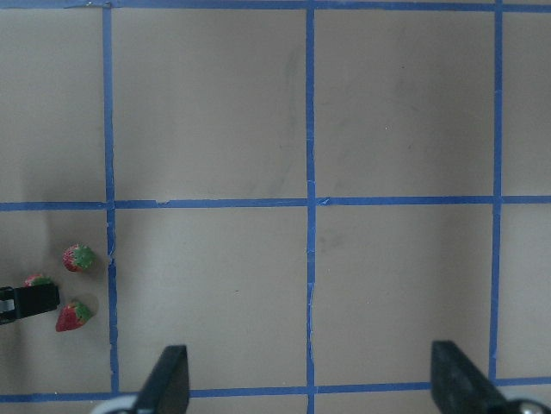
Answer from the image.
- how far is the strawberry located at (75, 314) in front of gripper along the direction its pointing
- Along where the gripper points, the separation between its tips and the strawberry located at (75, 314) is 11.4 in.
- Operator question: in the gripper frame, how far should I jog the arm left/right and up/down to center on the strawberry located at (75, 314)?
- The sideways and vertical offset from the gripper's axis to the strawberry located at (75, 314) is 9.8 in left and 3.7 in down.
